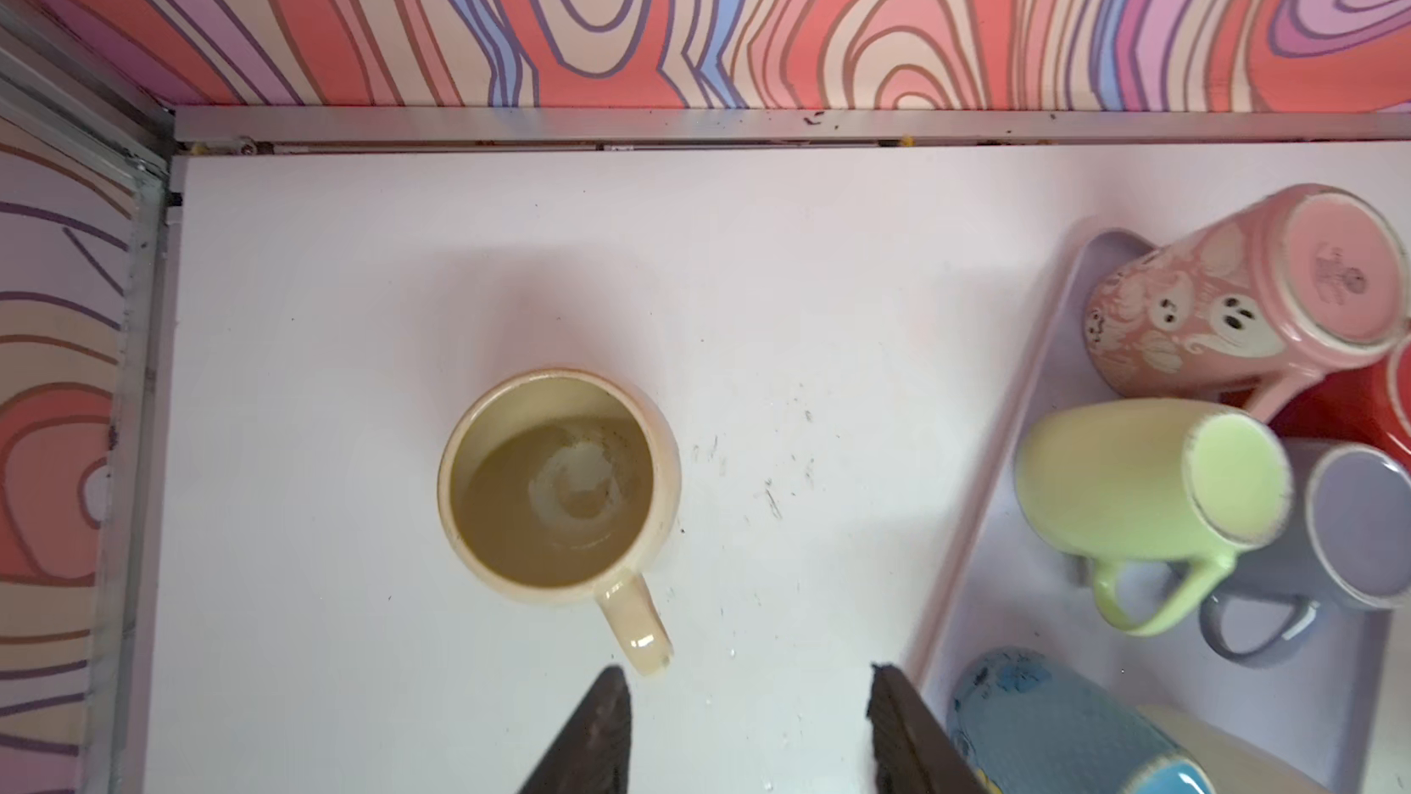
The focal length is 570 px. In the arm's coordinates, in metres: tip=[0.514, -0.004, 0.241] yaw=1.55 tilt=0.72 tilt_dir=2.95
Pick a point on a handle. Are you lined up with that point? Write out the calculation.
Handle: pixel (637, 638)
Where the gripper would land, going straight down: (685, 587)
Offset right in the picture ≈ -0.023 m
Offset up in the picture ≈ -0.012 m
Picture right, in the arm's axes = (cos(yaw), sin(yaw)) = (cos(1.55), sin(1.55)) = (0.021, 1.000)
Picture up, in the arm's axes = (-sin(yaw), cos(yaw)) = (-1.000, 0.021)
Move = offset right × picture right + offset up × picture up = -0.023 × (0.021, 1.000) + (-0.012) × (-1.000, 0.021) = (0.012, -0.023) m
Goal = tip + move = (0.514, -0.004) + (0.012, -0.023) = (0.526, -0.027) m
Length of the move = √(0.012² + (-0.023)²) = 0.026 m
Lined up (within 0.02 m)? 0.026 ≥ 0.02, so no
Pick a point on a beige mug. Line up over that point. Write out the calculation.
Beige mug: pixel (558, 479)
Where the gripper would land, going straight down: (685, 587)
Offset right in the picture ≈ -0.067 m
Offset up in the picture ≈ 0.052 m
Picture right, in the arm's axes = (cos(yaw), sin(yaw)) = (cos(1.55), sin(1.55)) = (0.021, 1.000)
Picture up, in the arm's axes = (-sin(yaw), cos(yaw)) = (-1.000, 0.021)
Move = offset right × picture right + offset up × picture up = -0.067 × (0.021, 1.000) + 0.052 × (-1.000, 0.021) = (-0.053, -0.066) m
Goal = tip + move = (0.514, -0.004) + (-0.053, -0.066) = (0.461, -0.070) m
Length of the move = √((-0.053)² + (-0.066)²) = 0.085 m
Already lined up (within 0.02 m)? 0.085 ≥ 0.02, so no
